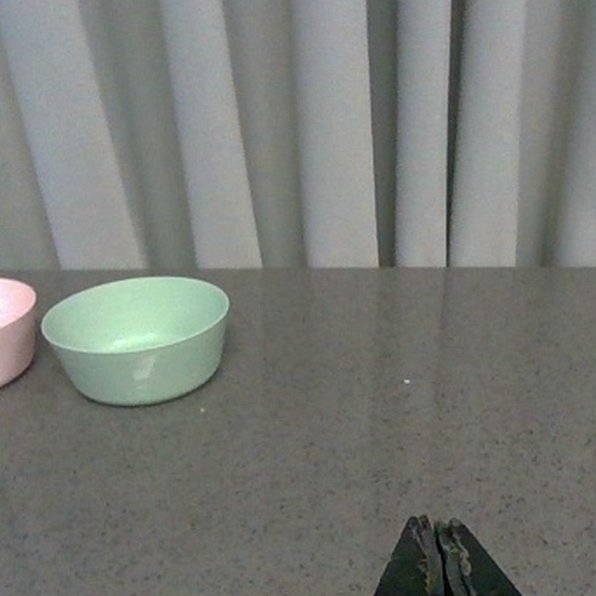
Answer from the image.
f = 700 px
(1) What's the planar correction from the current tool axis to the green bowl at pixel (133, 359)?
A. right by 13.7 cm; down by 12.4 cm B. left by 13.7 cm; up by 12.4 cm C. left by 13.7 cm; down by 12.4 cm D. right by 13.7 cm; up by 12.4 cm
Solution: C
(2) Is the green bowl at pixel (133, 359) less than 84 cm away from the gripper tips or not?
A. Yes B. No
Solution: A
